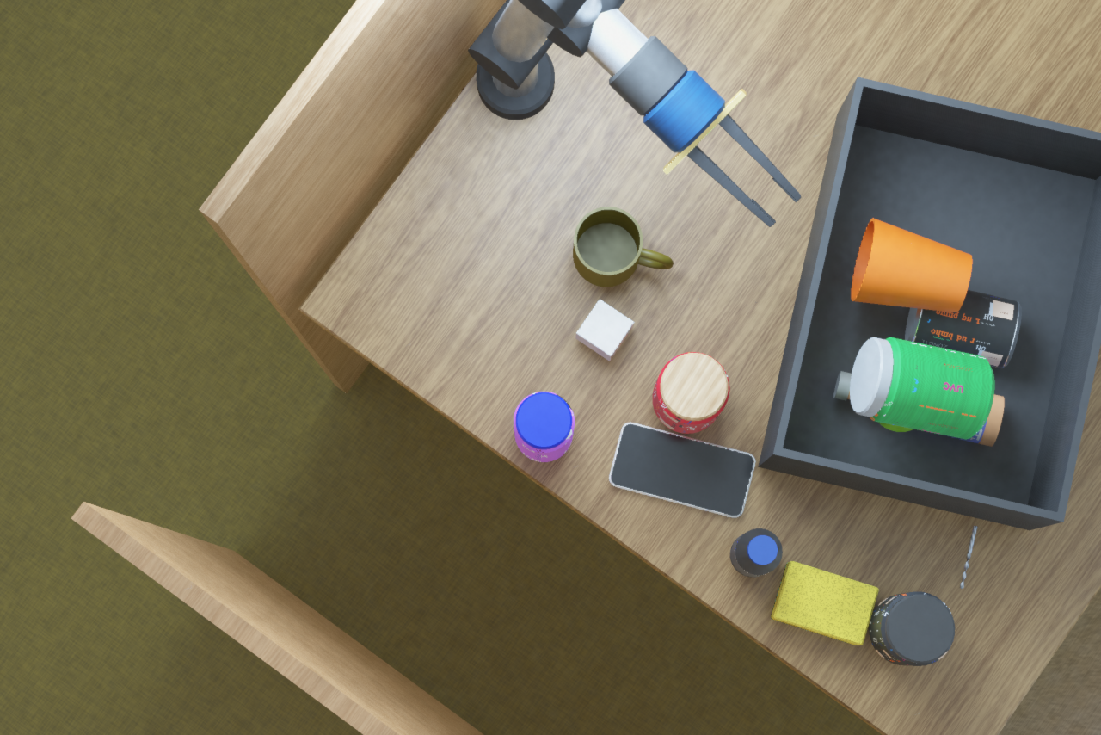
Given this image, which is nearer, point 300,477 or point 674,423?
point 674,423

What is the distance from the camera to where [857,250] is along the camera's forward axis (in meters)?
2.600

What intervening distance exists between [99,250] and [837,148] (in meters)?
1.374

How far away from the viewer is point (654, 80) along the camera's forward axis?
2252mm

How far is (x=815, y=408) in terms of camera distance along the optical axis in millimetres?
2579

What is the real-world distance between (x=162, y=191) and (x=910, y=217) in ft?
4.301

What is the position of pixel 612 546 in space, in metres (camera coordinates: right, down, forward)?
(0.090, 0.258, 3.431)

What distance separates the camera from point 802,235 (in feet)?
8.545

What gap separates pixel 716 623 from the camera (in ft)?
11.216

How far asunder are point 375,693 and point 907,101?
2.816 ft

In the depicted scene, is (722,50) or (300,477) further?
(300,477)

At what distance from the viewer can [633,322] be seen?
2.548 meters

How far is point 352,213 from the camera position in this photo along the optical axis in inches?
102.63

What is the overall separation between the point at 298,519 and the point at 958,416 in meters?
1.311

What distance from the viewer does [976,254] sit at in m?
2.600

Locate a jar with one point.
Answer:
[544,426]

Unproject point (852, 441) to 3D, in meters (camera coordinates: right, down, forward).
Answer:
(0.327, 0.080, 2.575)

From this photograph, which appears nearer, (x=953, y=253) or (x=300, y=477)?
(x=953, y=253)
